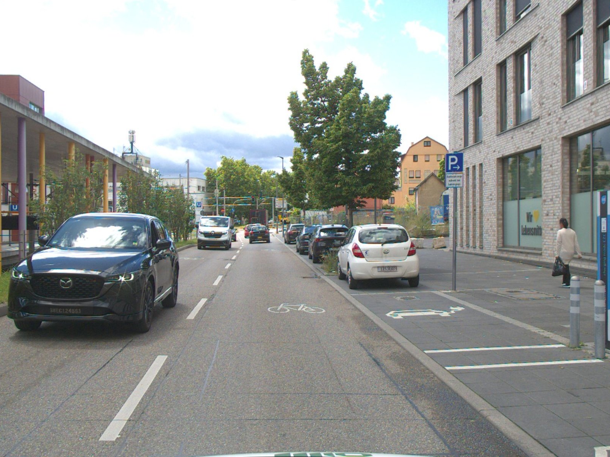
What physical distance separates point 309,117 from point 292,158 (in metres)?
18.4

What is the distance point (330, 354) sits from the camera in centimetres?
758

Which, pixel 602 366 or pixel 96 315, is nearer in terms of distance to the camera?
pixel 602 366

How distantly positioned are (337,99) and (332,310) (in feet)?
36.9

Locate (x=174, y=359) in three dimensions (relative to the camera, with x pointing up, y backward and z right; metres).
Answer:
(-1.44, -7.07, -1.50)

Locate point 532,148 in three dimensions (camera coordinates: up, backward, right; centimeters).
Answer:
(254, -2065, 755)

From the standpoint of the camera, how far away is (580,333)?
8418 mm

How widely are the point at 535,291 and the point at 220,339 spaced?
25.5ft

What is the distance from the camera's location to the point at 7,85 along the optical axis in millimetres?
62315

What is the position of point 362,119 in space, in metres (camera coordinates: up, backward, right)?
(3.41, -20.17, 1.87)

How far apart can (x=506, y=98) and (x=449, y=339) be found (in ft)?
55.8

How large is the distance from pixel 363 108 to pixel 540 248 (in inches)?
284

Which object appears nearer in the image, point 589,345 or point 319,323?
point 589,345

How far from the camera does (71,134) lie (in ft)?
92.9

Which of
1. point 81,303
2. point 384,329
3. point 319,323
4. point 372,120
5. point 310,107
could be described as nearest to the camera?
point 81,303

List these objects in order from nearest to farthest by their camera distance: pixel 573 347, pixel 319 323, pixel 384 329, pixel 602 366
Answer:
pixel 602 366, pixel 573 347, pixel 384 329, pixel 319 323

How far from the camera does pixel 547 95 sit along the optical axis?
19052 millimetres

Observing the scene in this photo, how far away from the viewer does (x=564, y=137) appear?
705 inches

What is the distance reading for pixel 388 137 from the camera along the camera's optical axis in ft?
62.6

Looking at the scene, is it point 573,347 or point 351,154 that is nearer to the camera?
point 573,347

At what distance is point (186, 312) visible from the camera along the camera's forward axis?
11055 millimetres

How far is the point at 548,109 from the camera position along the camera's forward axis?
1903 cm

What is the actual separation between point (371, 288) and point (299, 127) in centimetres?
721
